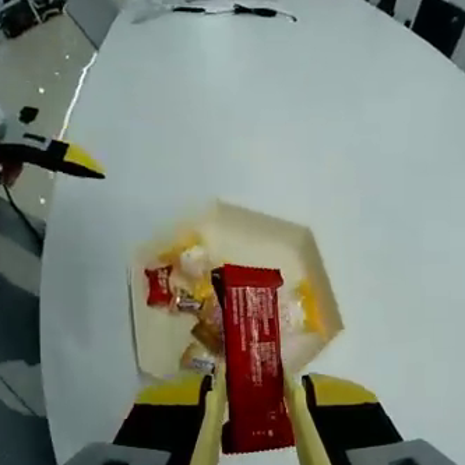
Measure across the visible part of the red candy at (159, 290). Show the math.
Physical span ≈ 3.9 cm
Edge pixels: (159, 268), (159, 305)
Span in pixels = 305 - 268 = 37 px
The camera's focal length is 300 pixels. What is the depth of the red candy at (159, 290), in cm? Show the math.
Depth = focal length * physical span / span in pixels = 300 * 3.9 / 37 = 31.6 cm
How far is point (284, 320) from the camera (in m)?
0.29
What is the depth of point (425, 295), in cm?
33.1
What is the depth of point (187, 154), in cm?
40.8
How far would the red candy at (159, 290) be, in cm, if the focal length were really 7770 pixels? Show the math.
Depth = focal length * physical span / span in pixels = 7770 * 3.9 / 37 = 819.0 cm
